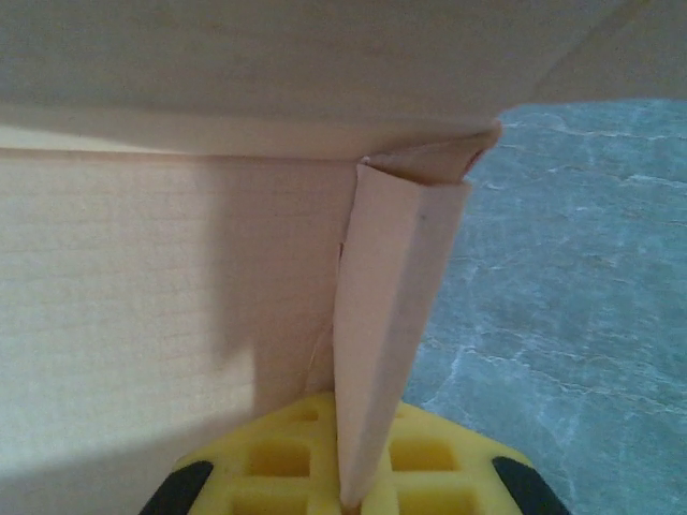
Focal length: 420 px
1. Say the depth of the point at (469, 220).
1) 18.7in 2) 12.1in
2
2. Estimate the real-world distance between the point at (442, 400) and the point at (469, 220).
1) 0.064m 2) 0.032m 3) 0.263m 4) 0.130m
4
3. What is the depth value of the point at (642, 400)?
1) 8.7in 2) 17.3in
1
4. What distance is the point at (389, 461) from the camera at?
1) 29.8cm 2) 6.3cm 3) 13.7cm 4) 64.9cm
2
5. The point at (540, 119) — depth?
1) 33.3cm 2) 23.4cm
1
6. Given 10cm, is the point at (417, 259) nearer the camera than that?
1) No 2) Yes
2
